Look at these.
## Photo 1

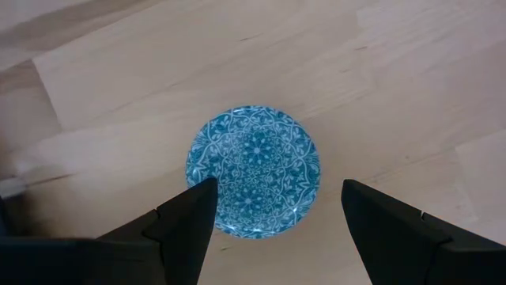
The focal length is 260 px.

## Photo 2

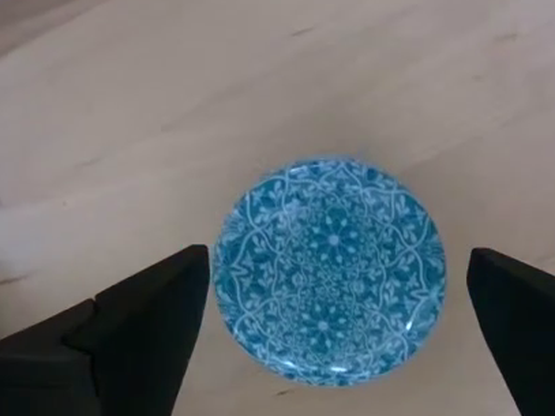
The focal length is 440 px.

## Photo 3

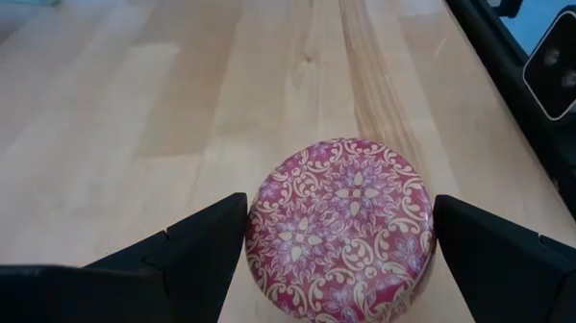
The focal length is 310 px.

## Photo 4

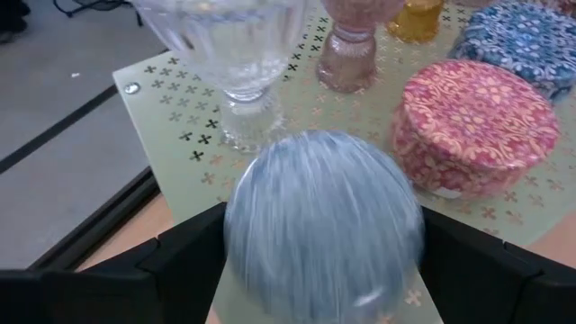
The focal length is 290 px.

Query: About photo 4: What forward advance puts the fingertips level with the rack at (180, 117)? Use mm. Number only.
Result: 71
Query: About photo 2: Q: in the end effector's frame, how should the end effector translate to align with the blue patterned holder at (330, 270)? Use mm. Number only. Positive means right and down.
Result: -1, 5
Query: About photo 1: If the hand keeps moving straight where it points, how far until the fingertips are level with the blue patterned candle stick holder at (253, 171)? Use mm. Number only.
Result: 9
